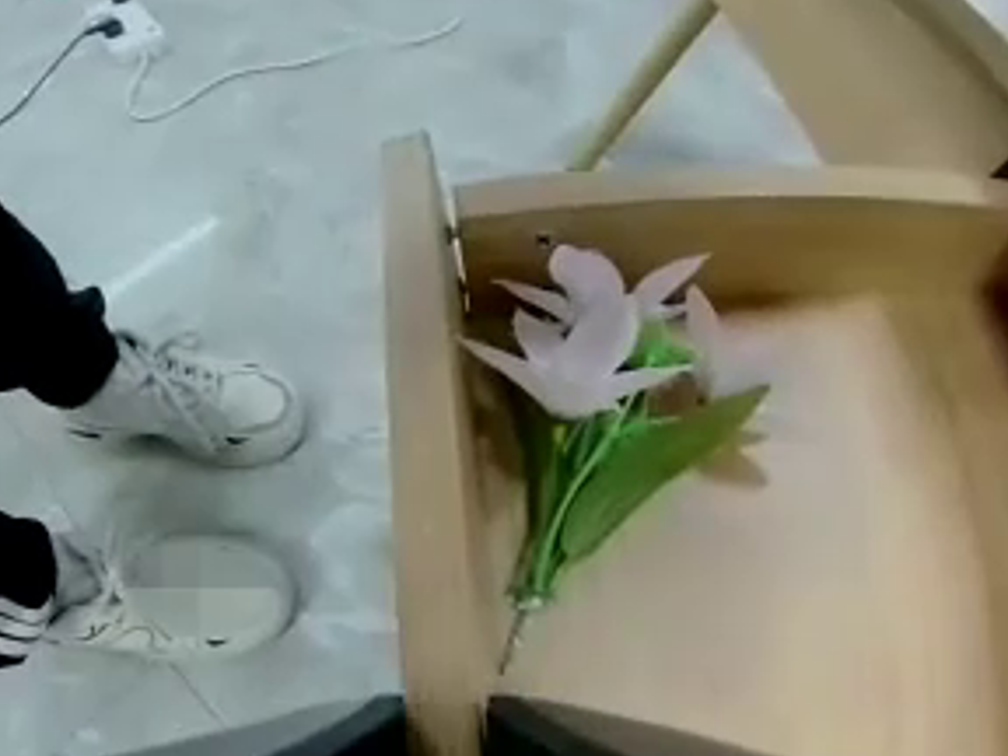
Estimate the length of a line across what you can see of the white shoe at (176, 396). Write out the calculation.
Real span ~ 16.9 cm
Endpoints: (107, 382), (302, 422)
Span in the image = sqrt((302 - 107)**2 + (422 - 382)**2) = 199 px
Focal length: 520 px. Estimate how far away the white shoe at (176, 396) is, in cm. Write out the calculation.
Depth = focal length * real span / span in the image = 520 * 16.9 / 199 = 44.2 cm
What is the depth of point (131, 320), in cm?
51.9
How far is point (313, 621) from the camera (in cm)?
43.8
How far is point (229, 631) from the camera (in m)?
0.38
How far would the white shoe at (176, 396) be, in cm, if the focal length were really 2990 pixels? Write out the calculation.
Depth = focal length * real span / span in the image = 2990 * 16.9 / 199 = 253.9 cm
